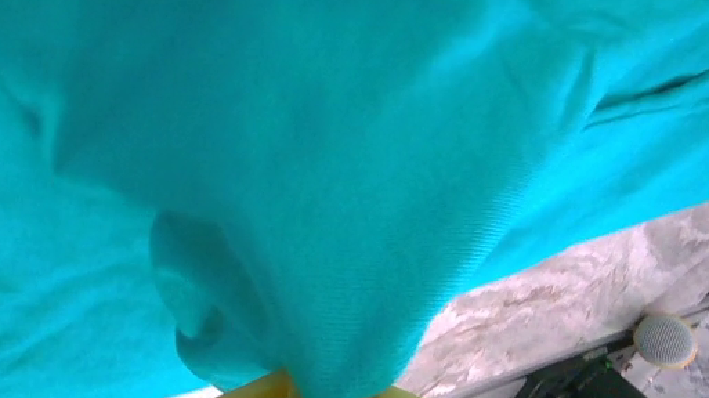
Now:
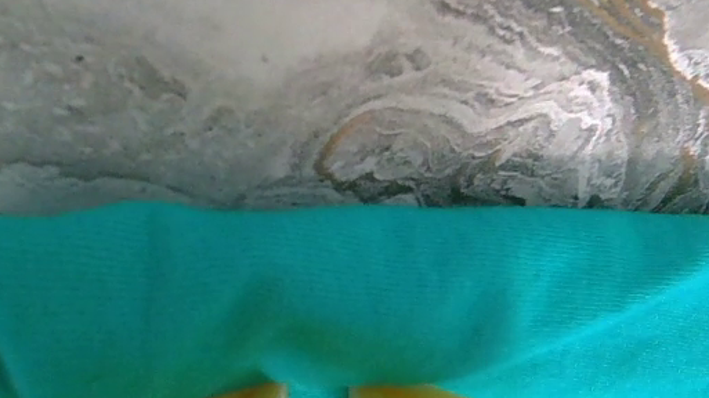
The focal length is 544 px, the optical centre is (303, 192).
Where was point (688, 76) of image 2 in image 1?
out of view
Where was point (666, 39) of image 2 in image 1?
out of view
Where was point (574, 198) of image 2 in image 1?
out of view
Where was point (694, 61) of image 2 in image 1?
out of view
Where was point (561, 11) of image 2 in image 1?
out of view
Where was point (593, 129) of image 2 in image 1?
out of view
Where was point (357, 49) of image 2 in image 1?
out of view
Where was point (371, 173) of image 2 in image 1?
out of view
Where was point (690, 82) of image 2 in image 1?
out of view
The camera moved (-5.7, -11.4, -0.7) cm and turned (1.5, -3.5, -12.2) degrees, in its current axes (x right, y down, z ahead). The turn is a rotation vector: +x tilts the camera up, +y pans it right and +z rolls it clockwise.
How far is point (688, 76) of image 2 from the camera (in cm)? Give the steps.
Same point in image 1: out of view, so can't triangulate
Estimated depth ≈ 8.1 cm
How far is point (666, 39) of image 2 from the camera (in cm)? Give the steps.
Same point in image 1: out of view, so can't triangulate
Estimated depth ≈ 7.4 cm
